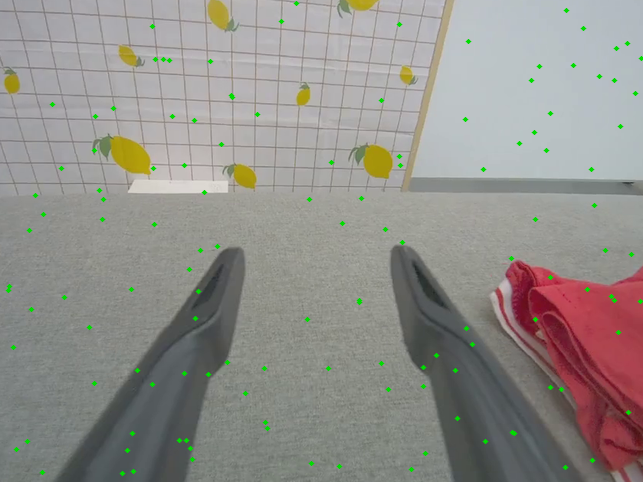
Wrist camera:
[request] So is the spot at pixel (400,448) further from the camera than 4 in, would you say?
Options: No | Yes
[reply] Yes
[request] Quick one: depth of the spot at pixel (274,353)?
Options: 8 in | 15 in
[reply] 8 in
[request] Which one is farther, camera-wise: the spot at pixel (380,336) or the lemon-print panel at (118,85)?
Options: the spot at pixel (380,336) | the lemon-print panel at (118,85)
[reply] the lemon-print panel at (118,85)
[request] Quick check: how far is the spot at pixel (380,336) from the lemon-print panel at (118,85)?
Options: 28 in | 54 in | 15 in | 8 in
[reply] 28 in
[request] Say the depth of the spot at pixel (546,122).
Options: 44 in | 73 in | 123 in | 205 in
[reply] 44 in
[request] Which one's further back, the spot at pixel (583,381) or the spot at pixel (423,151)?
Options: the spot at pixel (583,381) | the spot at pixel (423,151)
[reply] the spot at pixel (423,151)
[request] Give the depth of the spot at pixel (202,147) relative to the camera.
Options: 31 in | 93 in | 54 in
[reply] 31 in
